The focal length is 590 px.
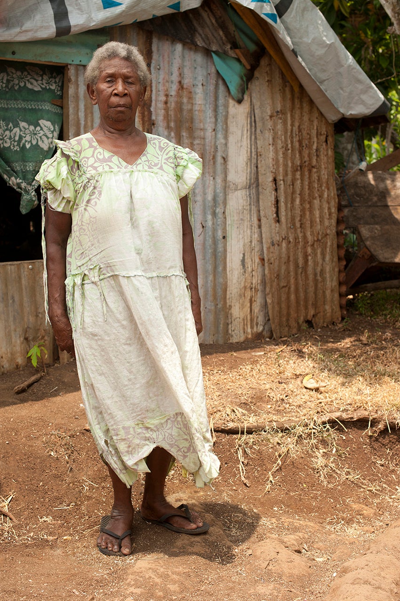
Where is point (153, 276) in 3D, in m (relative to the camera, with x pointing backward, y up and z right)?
(-2.53, 0.10, -0.20)

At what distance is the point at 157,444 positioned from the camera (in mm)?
2588

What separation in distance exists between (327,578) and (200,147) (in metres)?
3.82

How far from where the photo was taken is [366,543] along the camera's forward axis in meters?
2.87

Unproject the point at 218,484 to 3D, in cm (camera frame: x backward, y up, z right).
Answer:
(-353, -110, 11)

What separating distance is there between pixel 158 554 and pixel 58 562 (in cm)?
45

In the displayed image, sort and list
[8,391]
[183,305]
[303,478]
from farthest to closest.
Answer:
[8,391] → [303,478] → [183,305]

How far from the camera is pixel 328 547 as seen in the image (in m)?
2.77

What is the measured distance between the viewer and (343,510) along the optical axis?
334 cm

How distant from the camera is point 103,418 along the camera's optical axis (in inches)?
101

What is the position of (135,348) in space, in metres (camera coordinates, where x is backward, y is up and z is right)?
(-2.53, -0.21, -0.28)

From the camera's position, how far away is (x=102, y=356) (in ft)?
8.24

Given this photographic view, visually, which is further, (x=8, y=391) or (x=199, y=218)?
(x=199, y=218)

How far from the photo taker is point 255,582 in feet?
7.80

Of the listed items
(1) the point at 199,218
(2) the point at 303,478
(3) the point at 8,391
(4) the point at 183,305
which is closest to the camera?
(4) the point at 183,305

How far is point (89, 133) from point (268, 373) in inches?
112

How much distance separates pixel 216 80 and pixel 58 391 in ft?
9.92

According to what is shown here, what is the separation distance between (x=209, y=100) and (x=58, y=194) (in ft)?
10.3

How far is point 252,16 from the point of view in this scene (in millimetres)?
5126

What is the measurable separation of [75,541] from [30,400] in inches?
65.6

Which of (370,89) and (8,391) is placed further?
(370,89)

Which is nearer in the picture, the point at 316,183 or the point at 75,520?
the point at 75,520

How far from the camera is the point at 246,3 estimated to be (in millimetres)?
4775
